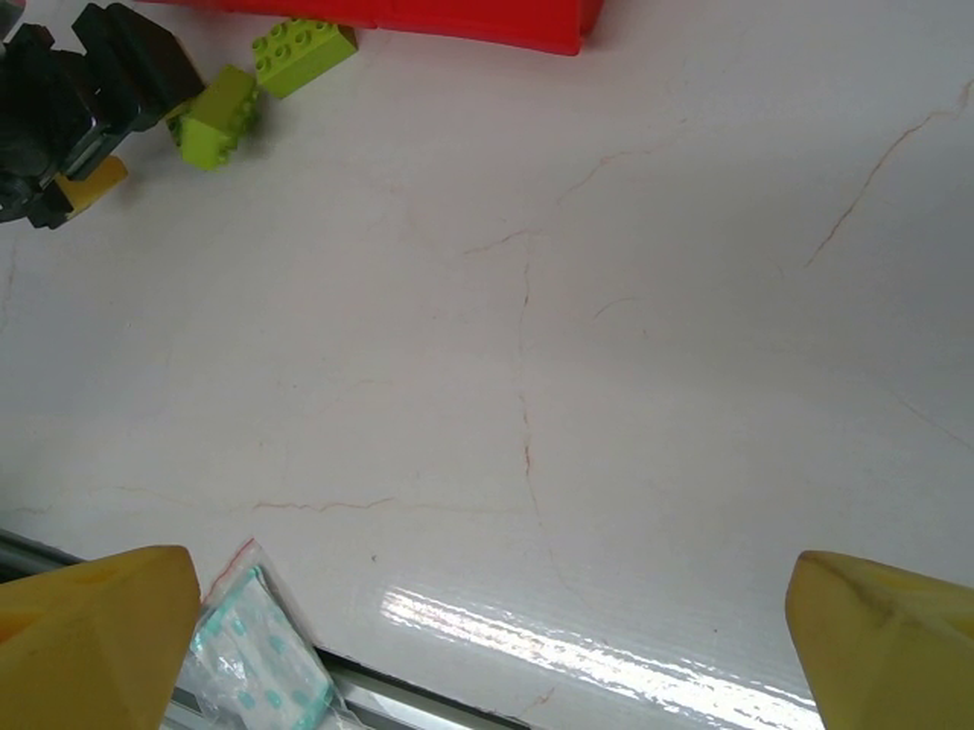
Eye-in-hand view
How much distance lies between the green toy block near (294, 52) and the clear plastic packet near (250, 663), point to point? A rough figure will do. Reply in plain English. Around 14 inches, point to point.
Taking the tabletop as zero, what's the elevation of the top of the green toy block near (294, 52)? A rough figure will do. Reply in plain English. Its top is 1 inch up.
